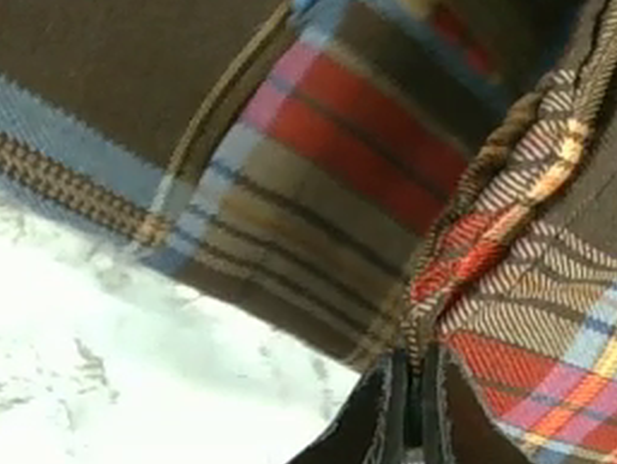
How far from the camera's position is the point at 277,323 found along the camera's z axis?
0.580 ft

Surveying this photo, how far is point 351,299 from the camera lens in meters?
0.18

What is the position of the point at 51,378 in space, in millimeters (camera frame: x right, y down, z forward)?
(-45, 26, 173)

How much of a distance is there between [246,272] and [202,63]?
38 millimetres

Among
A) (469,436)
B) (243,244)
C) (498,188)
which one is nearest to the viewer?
(469,436)

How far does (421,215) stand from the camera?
0.18m

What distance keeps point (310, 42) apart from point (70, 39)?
38 mm

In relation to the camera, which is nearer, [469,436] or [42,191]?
[469,436]

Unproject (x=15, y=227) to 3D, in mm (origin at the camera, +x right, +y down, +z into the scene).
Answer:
(-48, -1, 162)

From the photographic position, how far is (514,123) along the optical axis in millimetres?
146

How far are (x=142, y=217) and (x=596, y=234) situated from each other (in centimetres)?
7.5

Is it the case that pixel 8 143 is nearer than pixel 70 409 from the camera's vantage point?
Yes

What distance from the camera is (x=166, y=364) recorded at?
0.18 meters

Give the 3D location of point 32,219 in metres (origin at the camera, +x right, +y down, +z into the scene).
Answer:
(-0.045, -0.002, 0.163)

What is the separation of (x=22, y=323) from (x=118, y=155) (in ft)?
0.12

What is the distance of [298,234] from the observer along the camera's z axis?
170 mm

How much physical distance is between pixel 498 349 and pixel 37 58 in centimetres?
8.6

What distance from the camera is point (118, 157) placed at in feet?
0.51

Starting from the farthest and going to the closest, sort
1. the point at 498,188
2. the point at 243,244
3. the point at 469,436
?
the point at 243,244 > the point at 498,188 > the point at 469,436

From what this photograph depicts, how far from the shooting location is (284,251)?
0.559 feet

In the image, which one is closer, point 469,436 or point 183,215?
point 469,436

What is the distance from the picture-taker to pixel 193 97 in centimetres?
15.6

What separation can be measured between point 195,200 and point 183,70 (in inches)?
0.85
